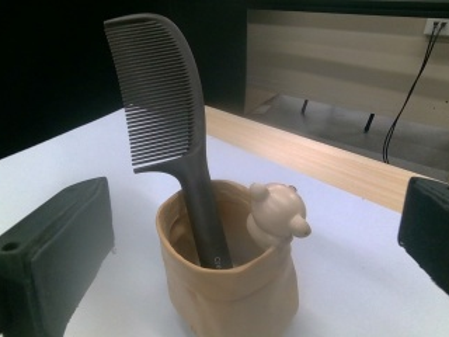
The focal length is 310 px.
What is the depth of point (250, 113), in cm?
208.8
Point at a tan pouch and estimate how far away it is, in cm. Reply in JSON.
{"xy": [237, 302], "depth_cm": 14.9}
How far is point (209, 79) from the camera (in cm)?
111.2
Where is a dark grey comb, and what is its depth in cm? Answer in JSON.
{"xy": [153, 59], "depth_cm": 19.4}
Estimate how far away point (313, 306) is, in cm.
20.3
